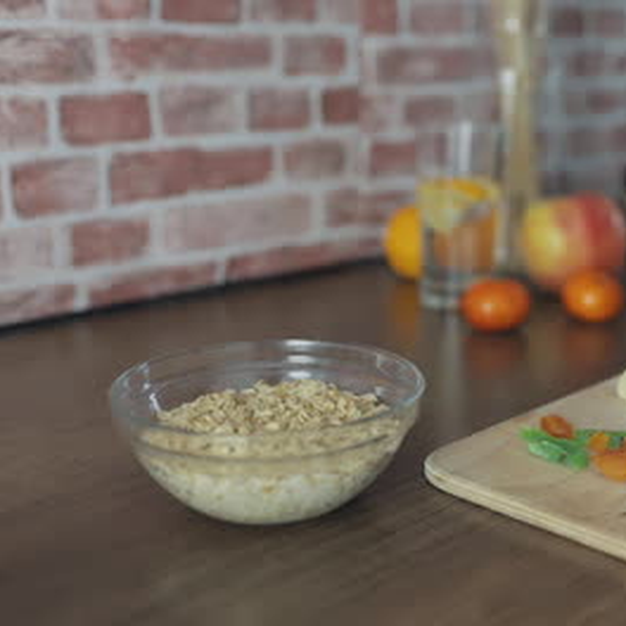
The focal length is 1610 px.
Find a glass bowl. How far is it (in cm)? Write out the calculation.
Location: (266, 454)
Edge pixels: (122, 432), (416, 418)
Size in the image = sqrt((416 - 122)^2 + (432 - 418)^2) = 294 px
Physical size: about 15.6 cm
Depth = focal length * physical size / size in the image = 1610 * 15.6 / 294 = 85.4 cm
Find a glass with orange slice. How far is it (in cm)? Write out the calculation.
Location: (458, 212)
Edge pixels: (449, 307), (465, 124)
Size in the image = sqrt((465 - 449)^2 + (307 - 124)^2) = 184 px
Physical size: about 14.4 cm
Depth = focal length * physical size / size in the image = 1610 * 14.4 / 184 = 126.0 cm
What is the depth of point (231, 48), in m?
1.232
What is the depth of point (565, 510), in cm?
86.8
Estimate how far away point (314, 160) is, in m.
1.327
